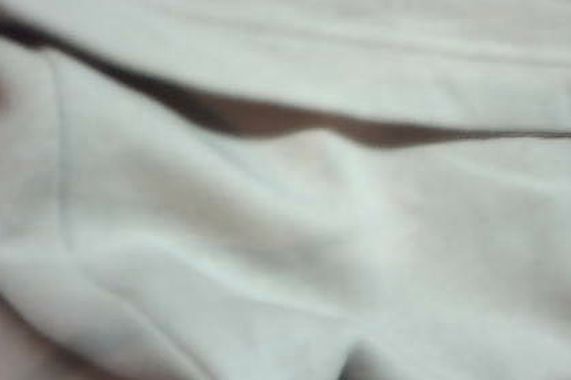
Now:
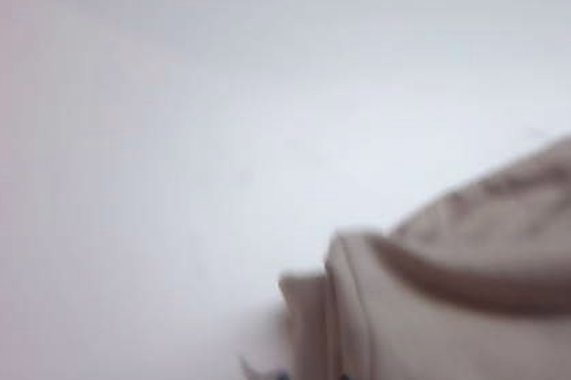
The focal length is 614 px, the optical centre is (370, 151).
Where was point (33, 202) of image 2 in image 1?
out of view
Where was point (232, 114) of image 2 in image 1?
out of view
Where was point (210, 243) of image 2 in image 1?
out of view
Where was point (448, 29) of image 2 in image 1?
out of view
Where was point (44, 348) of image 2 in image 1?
out of view
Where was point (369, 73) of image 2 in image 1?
out of view
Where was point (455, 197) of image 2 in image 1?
out of view
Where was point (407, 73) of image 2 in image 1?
out of view
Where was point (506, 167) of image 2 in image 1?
out of view
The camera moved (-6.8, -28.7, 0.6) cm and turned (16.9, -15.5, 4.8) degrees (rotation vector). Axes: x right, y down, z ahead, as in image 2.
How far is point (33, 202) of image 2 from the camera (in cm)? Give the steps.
In image 1: out of view, so can't triangulate
Estimated depth: about 26.9 cm
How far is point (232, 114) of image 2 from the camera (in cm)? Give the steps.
In image 1: out of view, so can't triangulate
Estimated depth: about 30.2 cm
